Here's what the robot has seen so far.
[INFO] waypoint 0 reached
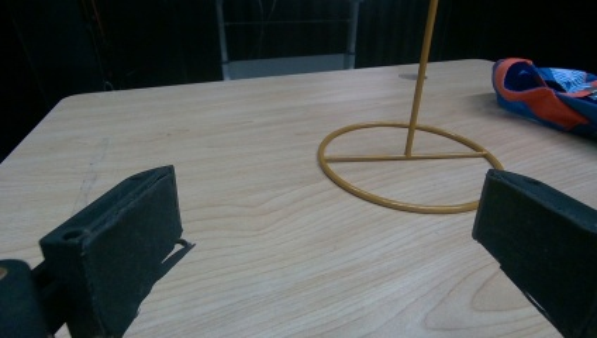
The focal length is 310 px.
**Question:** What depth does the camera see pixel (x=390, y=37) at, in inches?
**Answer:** 91.7

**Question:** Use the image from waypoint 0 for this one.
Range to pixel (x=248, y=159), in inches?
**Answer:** 11.0

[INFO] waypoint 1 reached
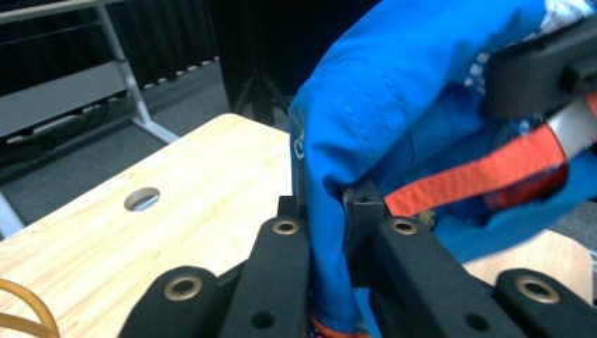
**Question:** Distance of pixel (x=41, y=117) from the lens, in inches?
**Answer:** 55.0

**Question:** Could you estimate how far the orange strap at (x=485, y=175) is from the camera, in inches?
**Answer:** 4.2

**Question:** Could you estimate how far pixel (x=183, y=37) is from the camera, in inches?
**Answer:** 86.9

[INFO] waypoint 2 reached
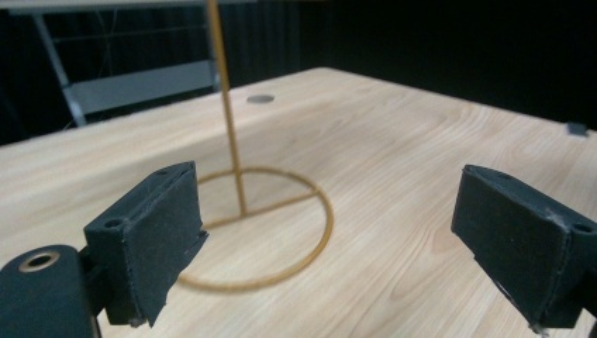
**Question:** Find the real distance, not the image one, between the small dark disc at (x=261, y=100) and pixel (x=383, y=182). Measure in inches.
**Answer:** 12.2

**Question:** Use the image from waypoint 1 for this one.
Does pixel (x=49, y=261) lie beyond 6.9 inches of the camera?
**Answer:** yes

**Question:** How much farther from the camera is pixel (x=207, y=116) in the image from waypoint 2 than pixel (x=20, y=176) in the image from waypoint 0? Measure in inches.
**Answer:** 9.1

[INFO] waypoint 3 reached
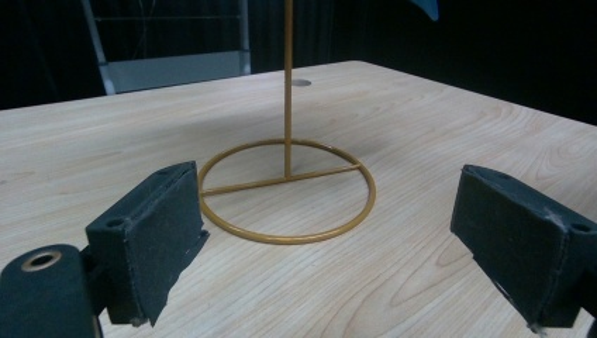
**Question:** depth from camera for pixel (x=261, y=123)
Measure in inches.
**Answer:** 15.6

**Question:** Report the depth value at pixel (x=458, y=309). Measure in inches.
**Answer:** 6.9

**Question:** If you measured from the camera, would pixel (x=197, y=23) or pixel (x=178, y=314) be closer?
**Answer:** pixel (x=178, y=314)

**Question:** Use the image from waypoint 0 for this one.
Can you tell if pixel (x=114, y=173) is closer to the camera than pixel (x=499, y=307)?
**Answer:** no

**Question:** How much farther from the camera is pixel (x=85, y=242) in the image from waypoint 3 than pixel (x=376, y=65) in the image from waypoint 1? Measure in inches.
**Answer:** 4.8

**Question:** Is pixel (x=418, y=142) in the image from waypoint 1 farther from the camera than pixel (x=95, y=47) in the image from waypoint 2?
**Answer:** no

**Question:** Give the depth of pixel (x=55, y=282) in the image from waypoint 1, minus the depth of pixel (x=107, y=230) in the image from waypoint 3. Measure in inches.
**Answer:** 11.1

